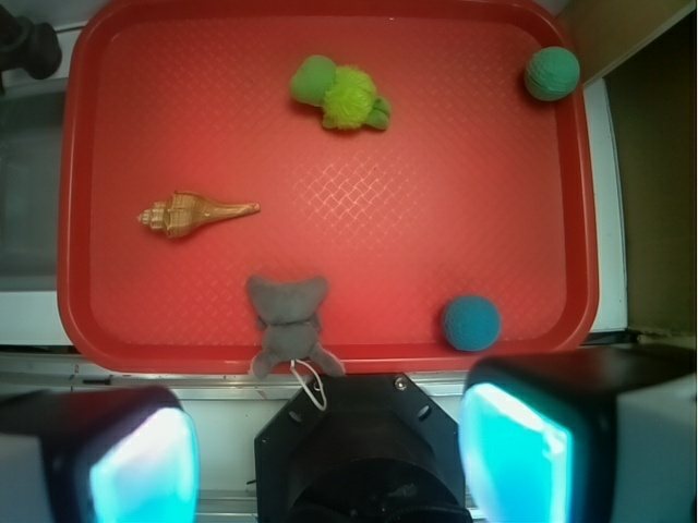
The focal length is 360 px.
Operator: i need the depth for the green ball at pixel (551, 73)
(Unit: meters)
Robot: The camera is 0.233 m from the green ball at pixel (551, 73).
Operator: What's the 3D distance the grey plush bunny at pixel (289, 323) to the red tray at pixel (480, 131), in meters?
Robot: Somewhere around 0.199 m.
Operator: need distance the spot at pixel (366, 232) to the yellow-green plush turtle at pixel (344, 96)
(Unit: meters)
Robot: Just about 0.095 m.
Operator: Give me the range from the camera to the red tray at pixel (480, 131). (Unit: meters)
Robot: It's 0.265 m away.
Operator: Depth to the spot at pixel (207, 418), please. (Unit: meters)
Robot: Somewhere near 0.264 m.
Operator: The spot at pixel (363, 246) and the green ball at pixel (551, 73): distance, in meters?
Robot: Straight line: 0.176 m.
